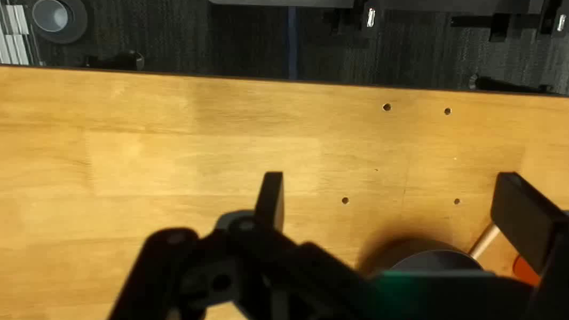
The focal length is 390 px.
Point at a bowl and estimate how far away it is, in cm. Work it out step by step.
Position in the image: (437, 260)
Edges: (397, 262), (474, 259)
Apparent span = sqrt((474 - 397)^2 + (262 - 259)^2) = 77 px
Physical span: about 10.0 cm
Depth = focal length * physical span / apparent span = 390 * 10.0 / 77 = 50.6 cm
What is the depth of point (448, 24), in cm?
132.5
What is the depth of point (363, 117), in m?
0.489
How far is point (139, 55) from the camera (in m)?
1.217
